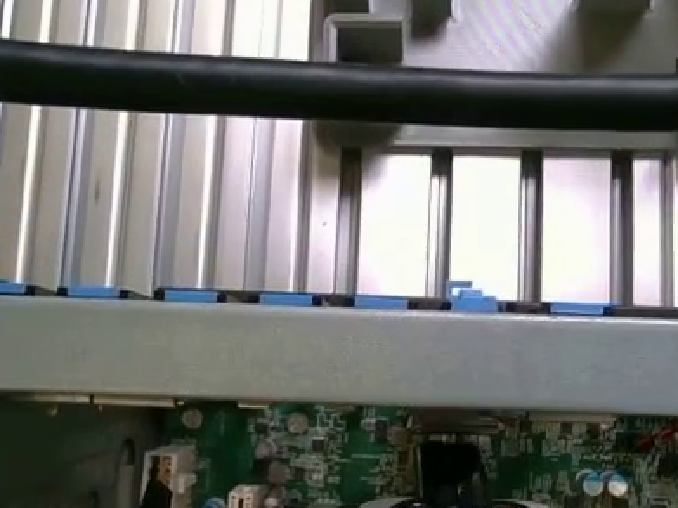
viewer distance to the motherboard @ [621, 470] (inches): 9.9
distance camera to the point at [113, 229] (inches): 12.0
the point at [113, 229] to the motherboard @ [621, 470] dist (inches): 9.1
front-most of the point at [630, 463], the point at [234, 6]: point at [630, 463]
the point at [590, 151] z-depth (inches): 11.5
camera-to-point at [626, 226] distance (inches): 11.3
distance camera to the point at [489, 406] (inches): 4.5
